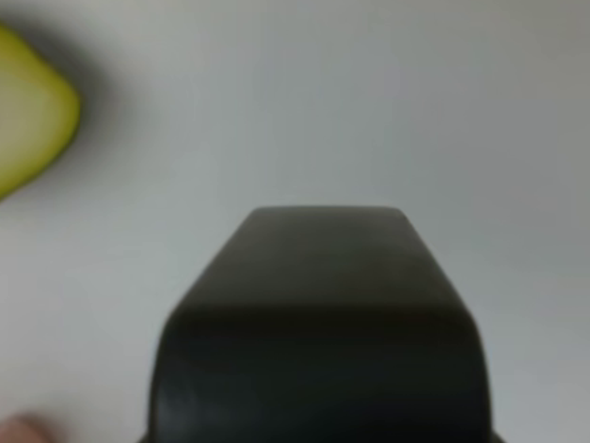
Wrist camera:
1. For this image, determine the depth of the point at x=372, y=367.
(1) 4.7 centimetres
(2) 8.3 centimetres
2
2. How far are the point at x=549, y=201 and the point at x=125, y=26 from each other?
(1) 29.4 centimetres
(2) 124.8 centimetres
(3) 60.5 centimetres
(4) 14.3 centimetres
4
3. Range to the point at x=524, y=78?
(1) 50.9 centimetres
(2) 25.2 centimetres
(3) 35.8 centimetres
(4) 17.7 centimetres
2
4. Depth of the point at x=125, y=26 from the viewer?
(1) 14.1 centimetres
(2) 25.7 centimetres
2
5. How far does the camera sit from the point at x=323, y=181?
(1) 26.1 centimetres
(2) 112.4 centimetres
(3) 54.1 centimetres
1
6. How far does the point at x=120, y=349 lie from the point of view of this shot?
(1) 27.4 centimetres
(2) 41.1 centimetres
1
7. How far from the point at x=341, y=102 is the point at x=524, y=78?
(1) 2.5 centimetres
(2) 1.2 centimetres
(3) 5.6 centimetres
3
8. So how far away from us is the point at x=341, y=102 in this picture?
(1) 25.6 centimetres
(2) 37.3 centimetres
1
